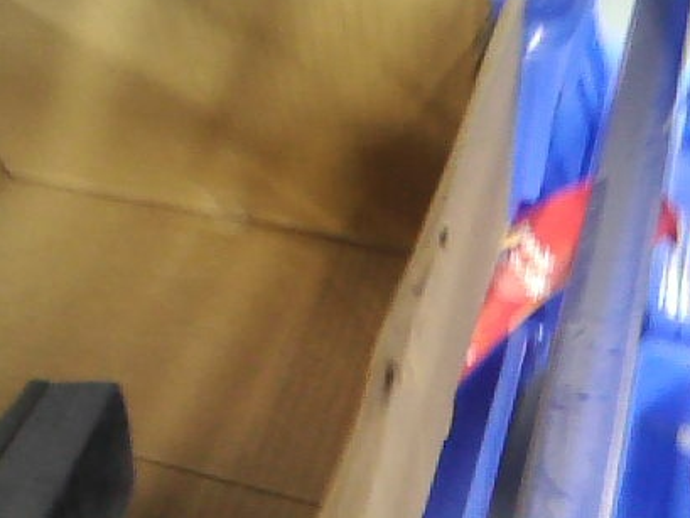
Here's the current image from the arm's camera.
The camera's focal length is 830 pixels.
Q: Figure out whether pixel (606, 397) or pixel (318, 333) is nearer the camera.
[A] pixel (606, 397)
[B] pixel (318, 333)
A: [A] pixel (606, 397)
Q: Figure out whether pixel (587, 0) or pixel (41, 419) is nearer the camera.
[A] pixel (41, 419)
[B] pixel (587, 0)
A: [A] pixel (41, 419)
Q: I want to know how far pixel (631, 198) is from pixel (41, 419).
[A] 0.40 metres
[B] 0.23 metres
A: [A] 0.40 metres
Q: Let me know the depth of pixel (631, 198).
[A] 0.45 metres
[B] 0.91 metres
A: [A] 0.45 metres
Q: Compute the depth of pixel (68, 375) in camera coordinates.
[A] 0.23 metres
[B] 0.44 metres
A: [B] 0.44 metres
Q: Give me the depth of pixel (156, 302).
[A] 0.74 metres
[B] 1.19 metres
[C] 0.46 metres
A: [C] 0.46 metres
